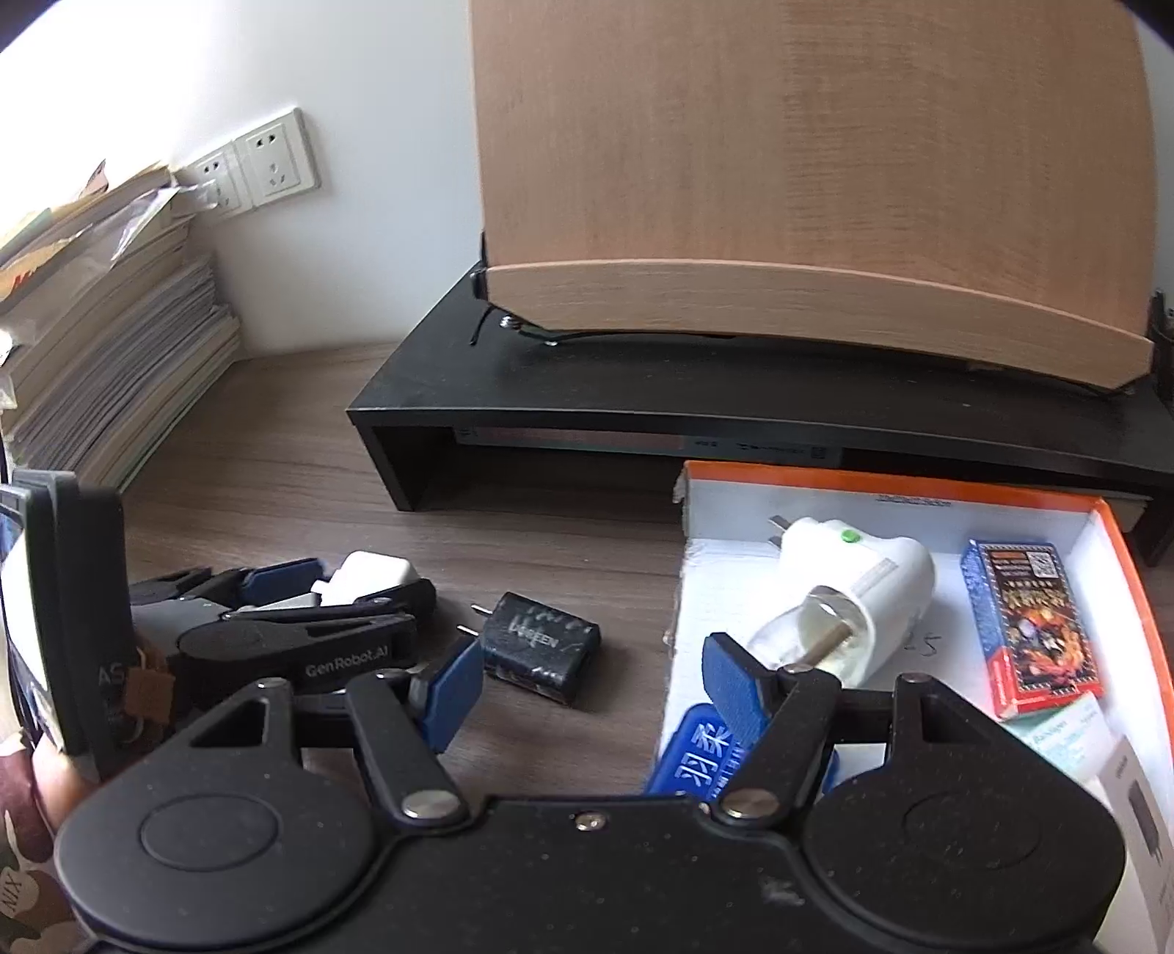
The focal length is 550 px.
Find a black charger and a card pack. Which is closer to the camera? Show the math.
Black charger: pixel (540, 646), depth ~ 21.7 cm
Card pack: pixel (1028, 617), depth ~ 18.4 cm
Compare the depths: 18.4 < 21.7
Answer: card pack
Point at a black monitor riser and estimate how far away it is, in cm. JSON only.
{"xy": [734, 397], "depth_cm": 22.6}
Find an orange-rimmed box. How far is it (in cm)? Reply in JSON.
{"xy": [881, 492], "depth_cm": 22.1}
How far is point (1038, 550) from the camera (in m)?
0.21
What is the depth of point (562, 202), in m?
0.24
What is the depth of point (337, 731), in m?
0.08
